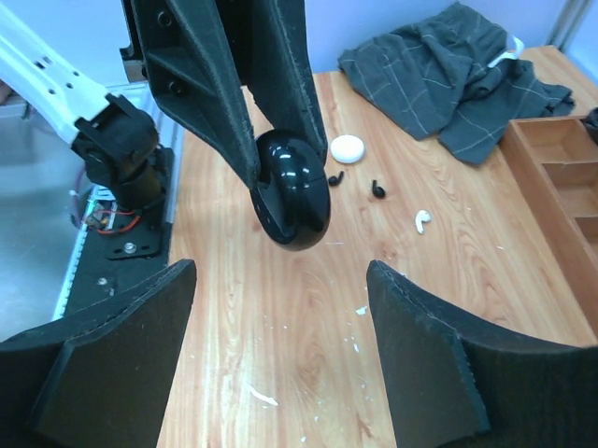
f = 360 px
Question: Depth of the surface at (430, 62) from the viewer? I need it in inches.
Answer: Roughly 23.1 in.

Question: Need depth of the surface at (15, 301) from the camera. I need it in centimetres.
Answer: Around 43.6 cm.

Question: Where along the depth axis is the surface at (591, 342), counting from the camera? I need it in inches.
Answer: Somewhere near 14.4 in.

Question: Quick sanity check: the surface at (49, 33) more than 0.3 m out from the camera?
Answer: Yes

